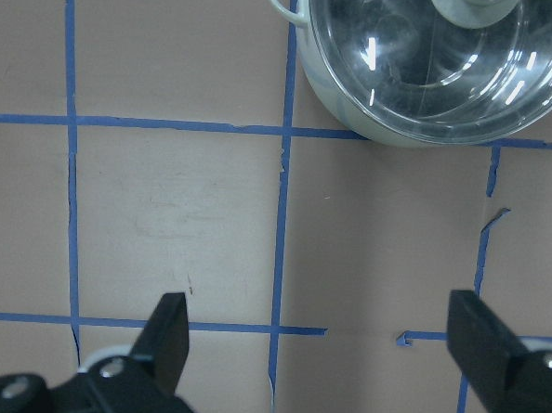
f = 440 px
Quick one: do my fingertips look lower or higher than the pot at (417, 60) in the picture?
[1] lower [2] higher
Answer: 1
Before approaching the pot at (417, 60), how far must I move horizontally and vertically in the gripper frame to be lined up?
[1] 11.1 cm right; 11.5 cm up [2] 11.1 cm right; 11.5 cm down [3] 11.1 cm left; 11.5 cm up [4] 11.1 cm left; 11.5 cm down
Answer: 1
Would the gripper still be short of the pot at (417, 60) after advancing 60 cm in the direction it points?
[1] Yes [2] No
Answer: 2
